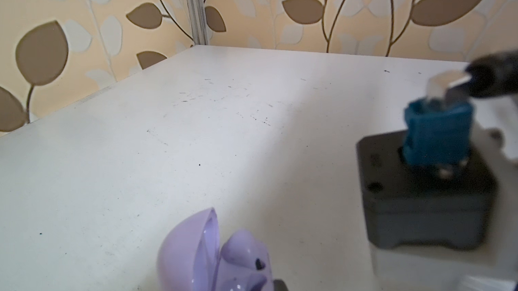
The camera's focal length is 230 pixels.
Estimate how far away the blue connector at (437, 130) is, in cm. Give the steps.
True size ≈ 1.6 cm
Opposite edges: (436, 164), (439, 108)
Size in the image = √((439 - 436)² + (164 - 108)²) = 56 px
Distance from the camera = focal length × true size / size in the image = 230 × 1.6 / 56 = 6.6 cm
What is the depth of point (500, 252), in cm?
6.2
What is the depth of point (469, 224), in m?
0.063
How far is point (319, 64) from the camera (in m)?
0.495
